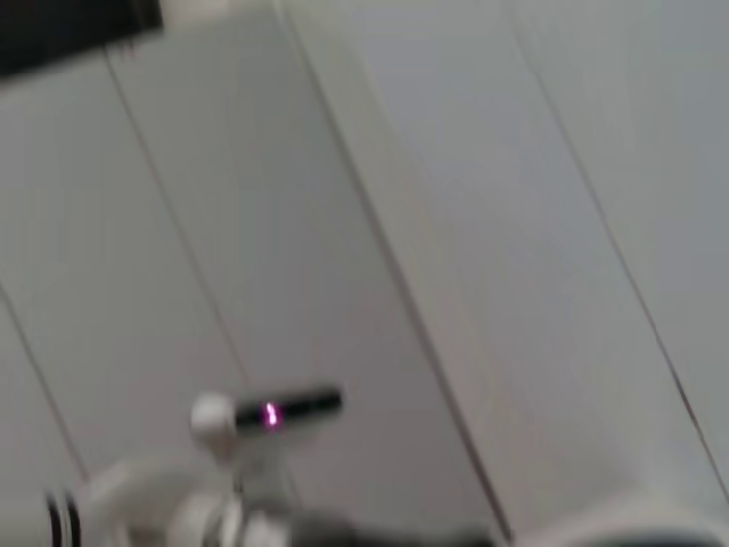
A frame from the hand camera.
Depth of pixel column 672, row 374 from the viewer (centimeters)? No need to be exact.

64 cm.

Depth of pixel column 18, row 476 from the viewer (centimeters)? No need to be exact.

140 cm.

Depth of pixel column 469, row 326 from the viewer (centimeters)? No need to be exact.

115 cm.

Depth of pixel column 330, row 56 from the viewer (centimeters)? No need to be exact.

129 cm.

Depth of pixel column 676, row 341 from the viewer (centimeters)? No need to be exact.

62 cm.

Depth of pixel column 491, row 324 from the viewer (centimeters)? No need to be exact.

103 cm.

